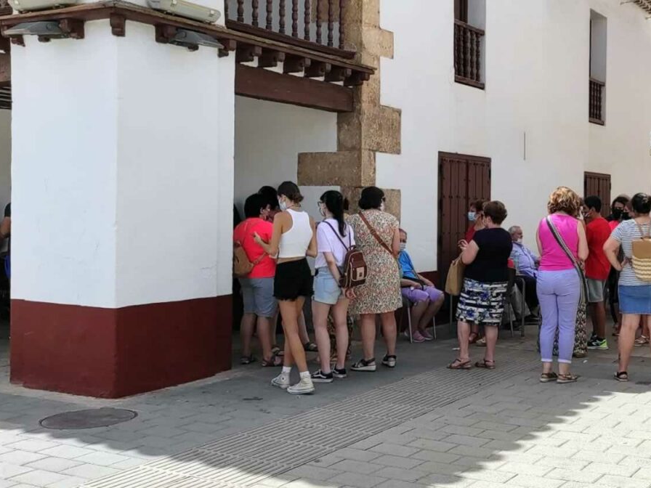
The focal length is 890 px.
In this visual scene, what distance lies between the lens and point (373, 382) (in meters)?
7.60

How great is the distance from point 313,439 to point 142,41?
3354 millimetres

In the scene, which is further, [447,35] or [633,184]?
[633,184]

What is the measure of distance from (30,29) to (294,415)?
3527 mm

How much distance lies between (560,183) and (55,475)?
421 inches

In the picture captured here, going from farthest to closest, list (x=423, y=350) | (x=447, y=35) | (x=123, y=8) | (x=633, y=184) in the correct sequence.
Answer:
1. (x=633, y=184)
2. (x=447, y=35)
3. (x=423, y=350)
4. (x=123, y=8)

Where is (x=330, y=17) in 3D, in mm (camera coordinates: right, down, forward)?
(51, -2402, 9410)

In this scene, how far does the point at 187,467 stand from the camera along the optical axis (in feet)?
16.9

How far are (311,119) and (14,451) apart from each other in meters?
5.41

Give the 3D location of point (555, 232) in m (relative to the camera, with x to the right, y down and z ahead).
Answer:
(1.93, -0.09, 7.38)

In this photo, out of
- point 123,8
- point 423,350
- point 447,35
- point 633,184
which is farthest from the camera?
point 633,184

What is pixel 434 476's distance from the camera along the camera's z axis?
4962 mm

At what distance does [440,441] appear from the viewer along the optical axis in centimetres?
572

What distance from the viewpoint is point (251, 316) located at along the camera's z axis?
8.33 m

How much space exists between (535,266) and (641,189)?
7.91m

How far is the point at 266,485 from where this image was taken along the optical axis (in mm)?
4823

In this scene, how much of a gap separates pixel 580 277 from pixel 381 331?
3.19 metres

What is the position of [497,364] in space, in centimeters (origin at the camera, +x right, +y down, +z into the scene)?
(166, 117, 850)

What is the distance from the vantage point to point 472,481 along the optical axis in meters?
4.85

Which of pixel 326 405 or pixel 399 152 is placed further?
pixel 399 152

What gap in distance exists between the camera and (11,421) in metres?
6.21

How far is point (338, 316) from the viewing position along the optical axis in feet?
24.8

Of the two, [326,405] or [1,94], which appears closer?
[326,405]
